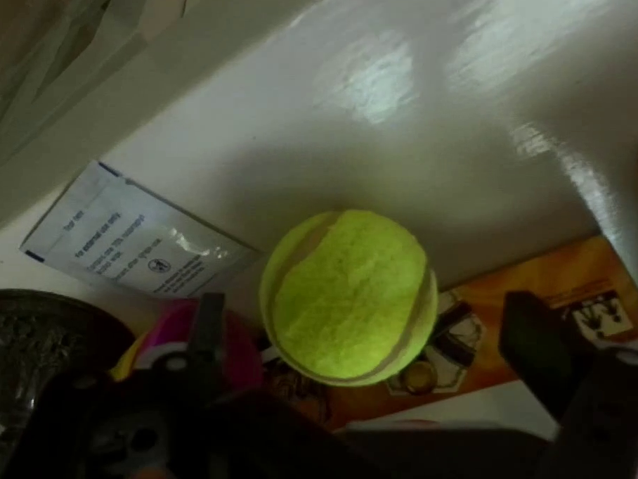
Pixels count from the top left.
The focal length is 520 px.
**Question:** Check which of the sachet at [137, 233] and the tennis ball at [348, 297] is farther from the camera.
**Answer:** The sachet is farther.

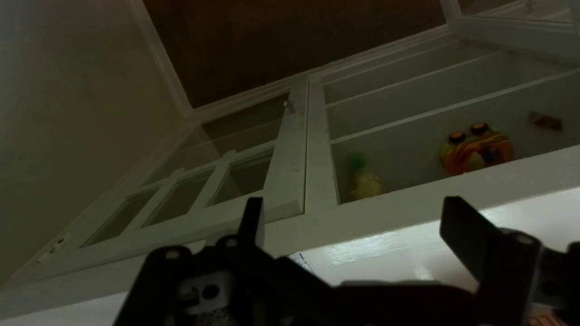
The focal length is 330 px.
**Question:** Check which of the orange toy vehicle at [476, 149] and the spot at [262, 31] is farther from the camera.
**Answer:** The spot at [262, 31] is farther.

